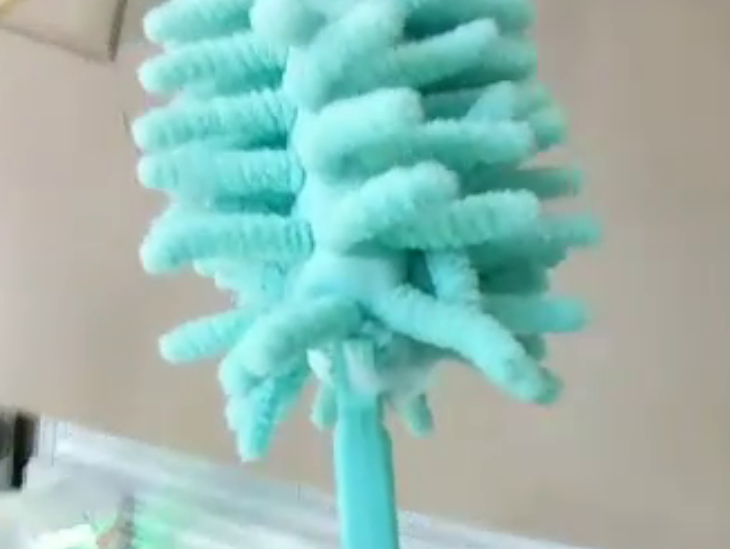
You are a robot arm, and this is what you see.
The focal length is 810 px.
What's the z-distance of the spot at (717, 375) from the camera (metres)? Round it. roughly 0.41 metres
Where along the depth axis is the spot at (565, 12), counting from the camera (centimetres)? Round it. roughly 49 centimetres
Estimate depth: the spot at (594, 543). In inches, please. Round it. roughly 17 inches
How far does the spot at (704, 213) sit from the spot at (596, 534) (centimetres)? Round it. roughly 19 centimetres
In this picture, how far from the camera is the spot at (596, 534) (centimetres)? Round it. roughly 44 centimetres
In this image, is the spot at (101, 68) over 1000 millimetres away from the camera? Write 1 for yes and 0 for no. 0
